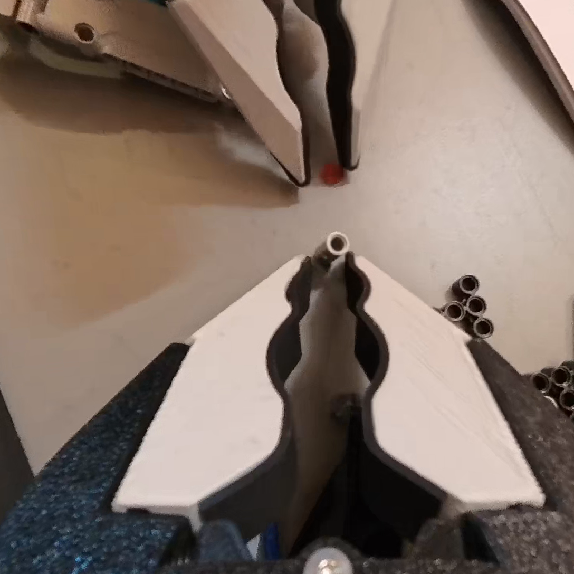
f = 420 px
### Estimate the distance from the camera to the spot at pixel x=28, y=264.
16.4 cm

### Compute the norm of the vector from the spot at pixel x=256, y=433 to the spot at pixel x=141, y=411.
2.3 cm

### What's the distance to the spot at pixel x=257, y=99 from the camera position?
12.9 cm

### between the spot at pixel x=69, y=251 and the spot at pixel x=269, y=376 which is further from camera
the spot at pixel x=69, y=251

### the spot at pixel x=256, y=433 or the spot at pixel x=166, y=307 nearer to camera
the spot at pixel x=256, y=433

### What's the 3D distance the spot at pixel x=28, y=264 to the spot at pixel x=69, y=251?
1.5 cm

